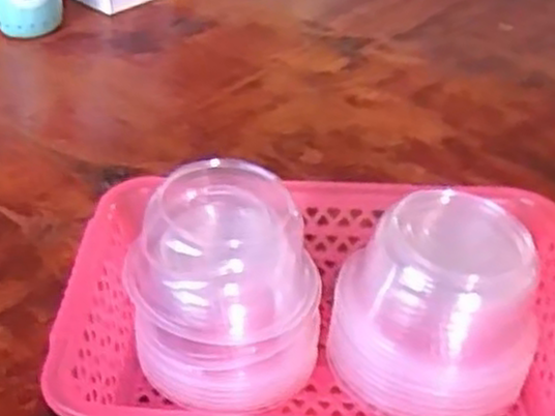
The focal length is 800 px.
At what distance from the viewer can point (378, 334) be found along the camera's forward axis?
1.644ft

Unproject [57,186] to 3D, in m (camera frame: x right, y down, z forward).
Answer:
(-0.195, -0.019, 0.690)

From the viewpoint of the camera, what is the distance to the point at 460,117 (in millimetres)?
805

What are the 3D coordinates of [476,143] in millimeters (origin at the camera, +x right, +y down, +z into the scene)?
(176, -59, 763)

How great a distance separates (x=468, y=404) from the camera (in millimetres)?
487

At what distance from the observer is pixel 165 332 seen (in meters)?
0.468

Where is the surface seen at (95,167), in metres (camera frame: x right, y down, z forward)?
(-0.168, -0.038, 0.724)

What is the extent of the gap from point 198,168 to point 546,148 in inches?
15.14

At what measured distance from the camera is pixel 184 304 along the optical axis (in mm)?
481

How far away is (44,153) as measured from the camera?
2.449 ft

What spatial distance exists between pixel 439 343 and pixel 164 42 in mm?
584

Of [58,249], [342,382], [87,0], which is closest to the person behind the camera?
[342,382]

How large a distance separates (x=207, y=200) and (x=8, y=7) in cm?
55.0

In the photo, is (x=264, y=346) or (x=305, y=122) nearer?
(x=264, y=346)

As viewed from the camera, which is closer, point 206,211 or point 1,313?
point 206,211

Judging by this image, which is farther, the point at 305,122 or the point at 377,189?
the point at 305,122

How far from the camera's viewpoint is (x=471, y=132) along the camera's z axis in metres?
0.778

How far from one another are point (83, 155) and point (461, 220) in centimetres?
38.6

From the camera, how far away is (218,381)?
18.88 inches

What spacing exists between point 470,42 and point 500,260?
527 millimetres

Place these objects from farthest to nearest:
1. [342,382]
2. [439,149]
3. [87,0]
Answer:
[87,0] > [439,149] > [342,382]

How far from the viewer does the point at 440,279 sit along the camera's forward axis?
1.528 ft

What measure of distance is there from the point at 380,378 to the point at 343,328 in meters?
0.038
